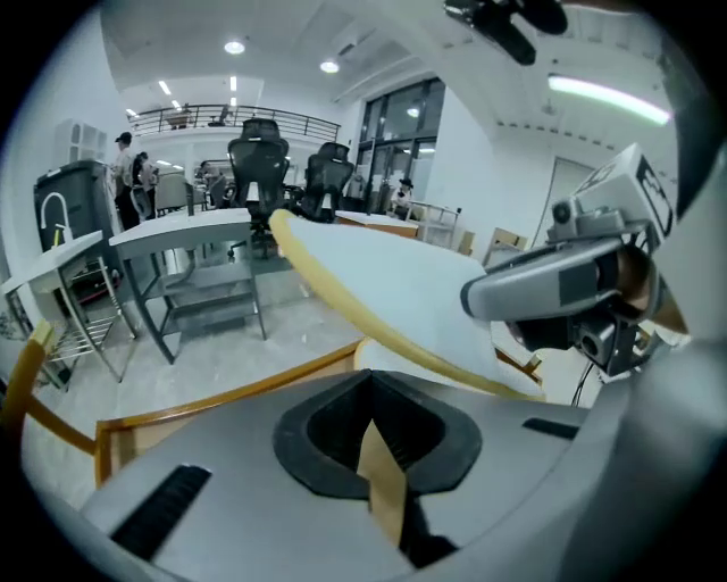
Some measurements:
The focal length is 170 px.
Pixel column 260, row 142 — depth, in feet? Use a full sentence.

Looking through the camera, pixel column 260, row 142 is about 3.1 feet away.

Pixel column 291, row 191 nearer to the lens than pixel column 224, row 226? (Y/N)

N

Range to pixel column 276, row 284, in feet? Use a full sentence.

From the viewpoint of this photo, pixel column 276, row 284 is 4.2 feet away.

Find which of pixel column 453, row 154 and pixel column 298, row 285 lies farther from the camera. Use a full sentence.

Between pixel column 453, row 154 and pixel column 298, row 285, the more distant from the lens is pixel column 453, row 154.

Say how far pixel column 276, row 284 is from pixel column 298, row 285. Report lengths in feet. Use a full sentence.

The 3D distance between pixel column 276, row 284 and pixel column 298, row 285 comes to 0.6 feet.

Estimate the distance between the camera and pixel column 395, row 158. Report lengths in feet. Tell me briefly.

The depth of pixel column 395, row 158 is 13.5 feet.

